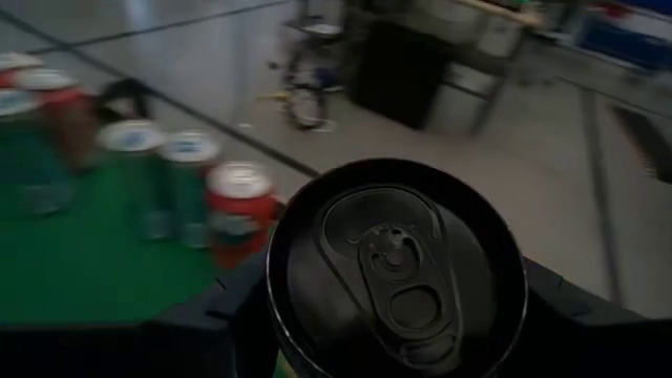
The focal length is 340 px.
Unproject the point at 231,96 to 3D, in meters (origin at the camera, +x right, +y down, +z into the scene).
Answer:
(-0.744, -0.664, 2.375)

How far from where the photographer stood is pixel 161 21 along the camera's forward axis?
10.182 feet

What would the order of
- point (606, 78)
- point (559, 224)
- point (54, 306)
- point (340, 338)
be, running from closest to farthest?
point (340, 338), point (54, 306), point (559, 224), point (606, 78)

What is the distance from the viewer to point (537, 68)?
12.987 feet

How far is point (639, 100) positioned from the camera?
3.802 metres

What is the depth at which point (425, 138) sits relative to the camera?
7.996 feet

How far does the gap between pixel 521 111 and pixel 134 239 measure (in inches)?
132.89

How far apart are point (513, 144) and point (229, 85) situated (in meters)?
2.177

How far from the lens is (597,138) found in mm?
2991

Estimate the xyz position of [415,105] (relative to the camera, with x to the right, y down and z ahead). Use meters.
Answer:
(0.534, -0.604, 2.402)

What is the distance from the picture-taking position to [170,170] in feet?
1.087

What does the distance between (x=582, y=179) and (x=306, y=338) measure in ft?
9.610

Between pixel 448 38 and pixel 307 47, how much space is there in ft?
4.773

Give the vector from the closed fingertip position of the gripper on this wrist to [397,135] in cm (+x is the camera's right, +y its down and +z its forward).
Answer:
(39.4, -40.5, 227.0)

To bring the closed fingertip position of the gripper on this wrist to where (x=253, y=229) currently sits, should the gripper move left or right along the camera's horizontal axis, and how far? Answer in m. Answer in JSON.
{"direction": "left", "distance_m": 0.095}

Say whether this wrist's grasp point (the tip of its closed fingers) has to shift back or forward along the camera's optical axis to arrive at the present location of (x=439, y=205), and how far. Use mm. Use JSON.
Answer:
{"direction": "back", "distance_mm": 19}

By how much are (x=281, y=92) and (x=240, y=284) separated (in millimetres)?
2615

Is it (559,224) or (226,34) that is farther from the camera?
(226,34)

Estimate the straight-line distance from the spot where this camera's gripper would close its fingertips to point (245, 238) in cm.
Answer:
26.1

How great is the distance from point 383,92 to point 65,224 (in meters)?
2.291

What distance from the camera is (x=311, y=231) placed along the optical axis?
84mm

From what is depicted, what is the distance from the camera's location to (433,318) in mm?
72

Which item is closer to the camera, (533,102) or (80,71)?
(80,71)

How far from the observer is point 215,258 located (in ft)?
1.252

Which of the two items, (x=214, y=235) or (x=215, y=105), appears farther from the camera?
(x=215, y=105)

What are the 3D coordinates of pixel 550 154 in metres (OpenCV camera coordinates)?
(1.615, -0.283, 2.602)

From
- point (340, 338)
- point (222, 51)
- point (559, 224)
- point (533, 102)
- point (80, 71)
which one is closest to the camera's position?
point (340, 338)
